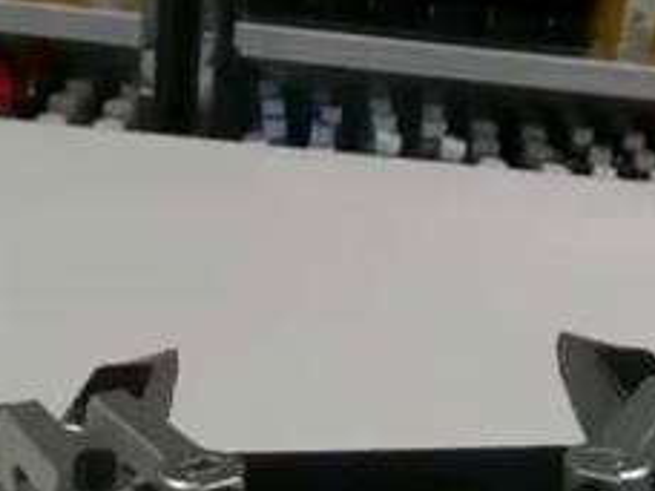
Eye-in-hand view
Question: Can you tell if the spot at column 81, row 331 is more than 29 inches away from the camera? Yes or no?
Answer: No.

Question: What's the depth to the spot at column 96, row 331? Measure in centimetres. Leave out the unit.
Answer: 43.2

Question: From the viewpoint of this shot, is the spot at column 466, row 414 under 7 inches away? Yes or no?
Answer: No.

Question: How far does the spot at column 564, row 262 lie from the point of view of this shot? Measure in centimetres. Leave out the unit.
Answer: 53.3

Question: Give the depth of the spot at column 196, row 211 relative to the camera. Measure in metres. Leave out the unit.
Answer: 0.538

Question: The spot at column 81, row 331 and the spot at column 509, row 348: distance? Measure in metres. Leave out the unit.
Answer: 0.199

